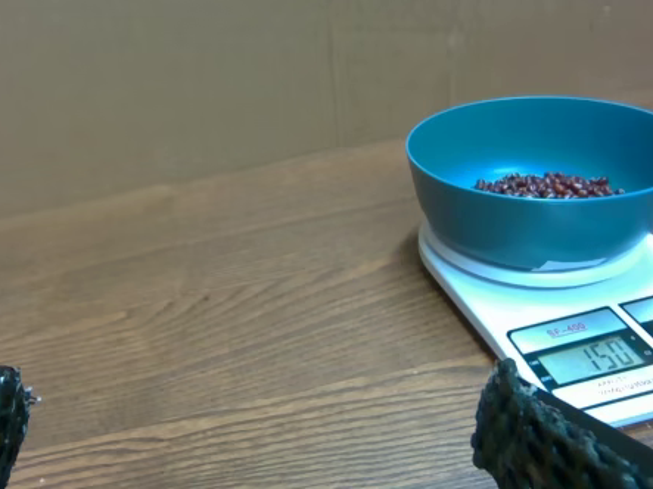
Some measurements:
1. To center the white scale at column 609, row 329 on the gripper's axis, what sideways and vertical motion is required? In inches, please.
right 8.0 inches, down 4.1 inches
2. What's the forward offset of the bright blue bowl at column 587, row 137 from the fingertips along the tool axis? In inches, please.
11.1 inches
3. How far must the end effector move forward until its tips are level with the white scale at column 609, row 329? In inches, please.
5.9 inches
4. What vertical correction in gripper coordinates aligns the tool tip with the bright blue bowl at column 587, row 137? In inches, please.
down 1.0 inches
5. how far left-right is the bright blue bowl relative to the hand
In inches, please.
right 9.7 inches
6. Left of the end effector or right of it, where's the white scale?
right
